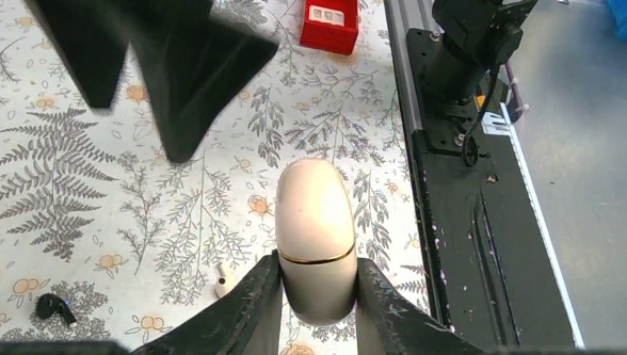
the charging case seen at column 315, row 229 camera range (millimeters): 123
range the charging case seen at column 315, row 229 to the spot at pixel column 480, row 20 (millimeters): 385
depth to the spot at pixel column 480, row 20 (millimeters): 436
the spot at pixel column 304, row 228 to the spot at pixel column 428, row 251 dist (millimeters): 334
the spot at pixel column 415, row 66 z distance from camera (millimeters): 564
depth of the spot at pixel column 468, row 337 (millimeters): 380
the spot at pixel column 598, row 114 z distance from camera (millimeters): 594
